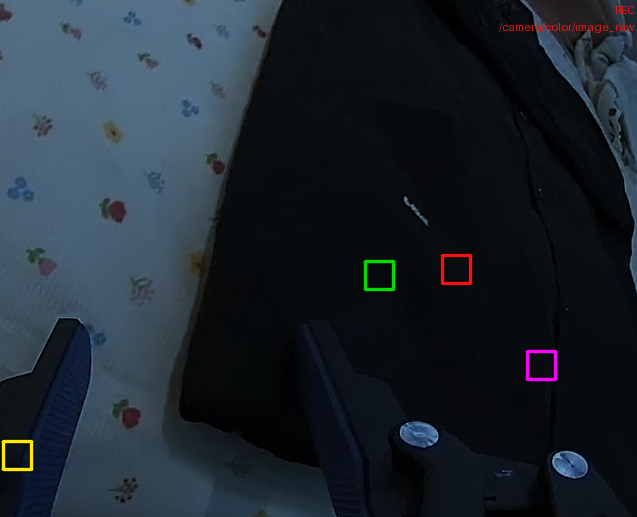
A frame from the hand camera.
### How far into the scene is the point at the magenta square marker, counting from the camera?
0.262 meters

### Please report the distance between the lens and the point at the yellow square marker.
0.067 meters

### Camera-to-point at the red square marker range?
0.222 meters

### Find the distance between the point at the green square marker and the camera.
0.183 meters

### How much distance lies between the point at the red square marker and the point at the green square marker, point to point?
0.054 meters

